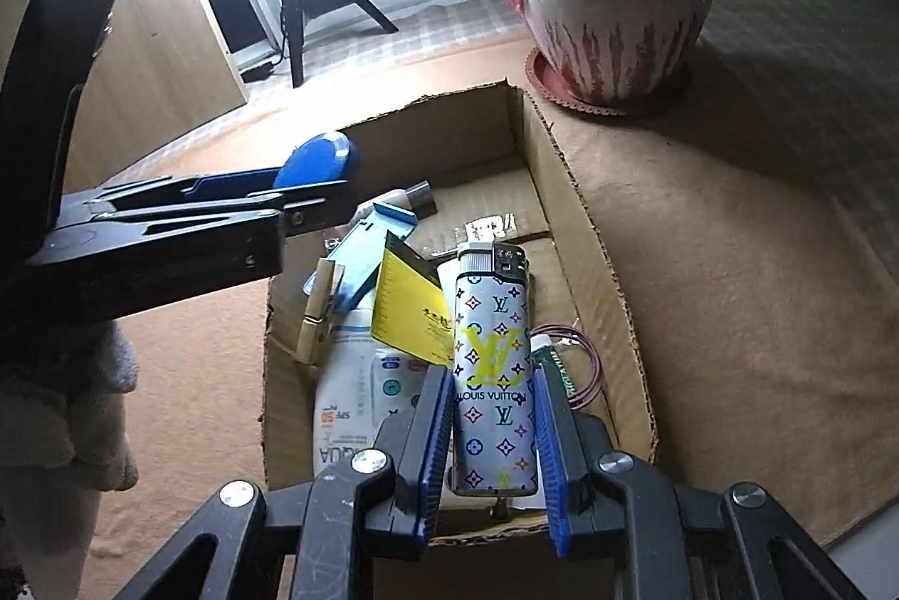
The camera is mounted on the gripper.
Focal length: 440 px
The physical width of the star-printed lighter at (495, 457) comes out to 2 centimeters.
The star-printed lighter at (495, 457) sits 11 centimeters from the camera.
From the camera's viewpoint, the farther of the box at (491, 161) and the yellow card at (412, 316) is the box.
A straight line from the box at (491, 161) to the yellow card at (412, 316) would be 16 centimeters long.
